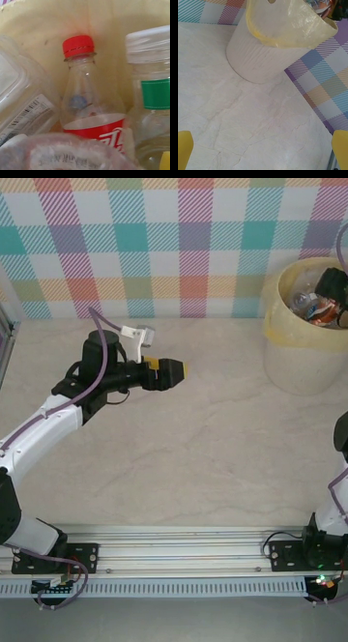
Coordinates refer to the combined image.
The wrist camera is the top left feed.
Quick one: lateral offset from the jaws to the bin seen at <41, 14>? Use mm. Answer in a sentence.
The side offset from the fingertips to the bin seen at <41, 14> works out to 34 millimetres to the left.

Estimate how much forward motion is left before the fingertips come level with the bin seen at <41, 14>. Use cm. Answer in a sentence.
The approach depth from the fingertips to the bin seen at <41, 14> is about 14.3 centimetres.

